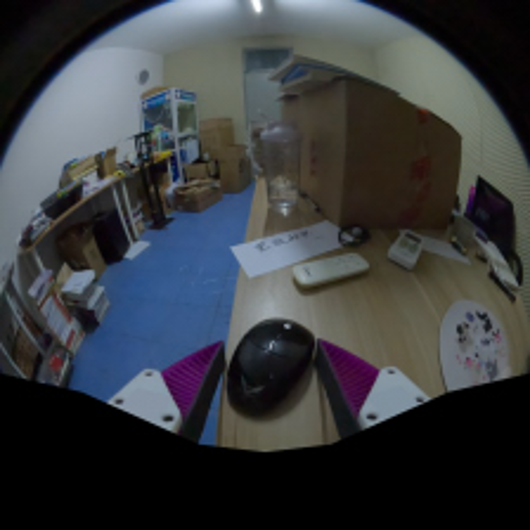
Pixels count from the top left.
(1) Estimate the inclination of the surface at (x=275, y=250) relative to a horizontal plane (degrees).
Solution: ~1 degree.
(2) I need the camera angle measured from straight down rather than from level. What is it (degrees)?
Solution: ~52 degrees.
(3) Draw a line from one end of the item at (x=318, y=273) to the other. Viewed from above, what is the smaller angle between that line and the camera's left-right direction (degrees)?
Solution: ~16 degrees.
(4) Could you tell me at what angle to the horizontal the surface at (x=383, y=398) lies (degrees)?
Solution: ~37 degrees.
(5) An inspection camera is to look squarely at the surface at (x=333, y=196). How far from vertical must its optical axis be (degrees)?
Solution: ~88 degrees.
